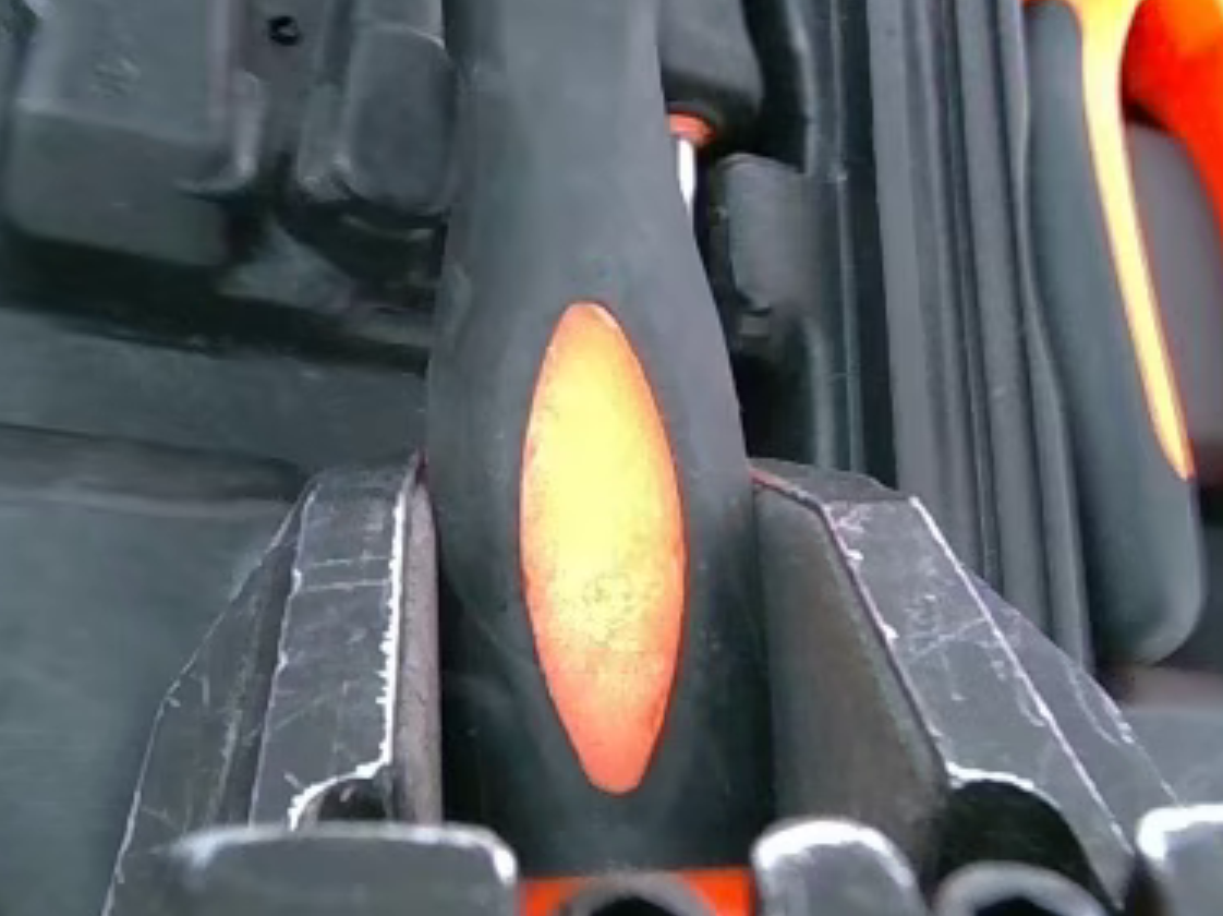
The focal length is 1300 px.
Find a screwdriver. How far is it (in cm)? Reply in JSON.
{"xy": [557, 469], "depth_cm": 8.5}
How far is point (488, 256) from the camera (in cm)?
9.2
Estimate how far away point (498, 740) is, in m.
0.08
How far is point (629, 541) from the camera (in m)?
0.08
